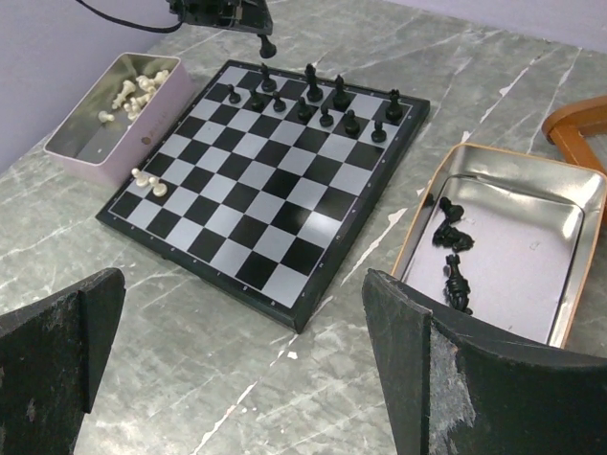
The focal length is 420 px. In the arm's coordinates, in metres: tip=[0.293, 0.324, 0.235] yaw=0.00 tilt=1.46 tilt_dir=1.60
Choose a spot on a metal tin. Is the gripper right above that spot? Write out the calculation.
Metal tin: at (530, 198)
Going straight down, the gripper lands at: (325, 404)
Gap right in the image ≈ 0.199 m
Gap up in the image ≈ 0.160 m
Image right, in the arm's axes = (cos(yaw), sin(yaw)) = (cos(0.00), sin(0.00)) = (1.000, 0.000)
Image up, in the arm's axes = (-sin(yaw), cos(yaw)) = (0.000, 1.000)
Move = gap right × image right + gap up × image up = 0.199 × (1.000, 0.000) + 0.160 × (0.000, 1.000) = (0.199, 0.160) m
New position = tip + move = (0.293, 0.324) + (0.199, 0.160) = (0.492, 0.484) m
Distance to move = √(0.199² + 0.160²) = 0.255 m
Lined up (within 0.02 m)? 0.255 ≥ 0.02, so no
